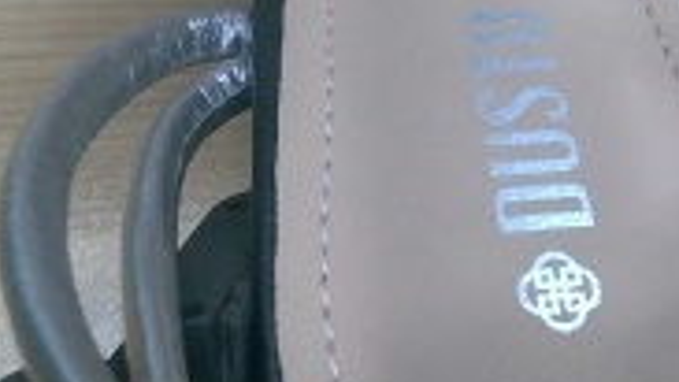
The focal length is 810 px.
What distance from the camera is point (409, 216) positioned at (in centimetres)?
8.7

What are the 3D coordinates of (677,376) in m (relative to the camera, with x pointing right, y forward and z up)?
(0.033, 0.074, -0.018)

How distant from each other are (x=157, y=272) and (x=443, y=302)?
0.093 feet

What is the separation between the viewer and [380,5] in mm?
103

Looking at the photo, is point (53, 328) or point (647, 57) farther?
point (647, 57)

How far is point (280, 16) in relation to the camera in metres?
0.103

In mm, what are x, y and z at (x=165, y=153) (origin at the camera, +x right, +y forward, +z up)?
(-20, 102, 4)

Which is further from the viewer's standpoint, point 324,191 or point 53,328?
point 324,191

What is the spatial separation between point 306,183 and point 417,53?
0.87 inches

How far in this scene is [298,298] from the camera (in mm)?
83

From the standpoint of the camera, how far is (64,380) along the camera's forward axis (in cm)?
6.7

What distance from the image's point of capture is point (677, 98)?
0.297 feet

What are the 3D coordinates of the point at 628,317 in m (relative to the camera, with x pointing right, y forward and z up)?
(0.029, 0.077, -0.013)

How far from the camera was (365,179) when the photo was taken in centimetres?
9.0

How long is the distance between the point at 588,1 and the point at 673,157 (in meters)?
0.025

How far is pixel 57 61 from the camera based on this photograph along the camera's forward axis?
0.141 meters

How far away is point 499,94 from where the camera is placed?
94mm

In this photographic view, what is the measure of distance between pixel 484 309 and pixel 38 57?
9.3 centimetres

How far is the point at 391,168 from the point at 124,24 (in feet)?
0.241
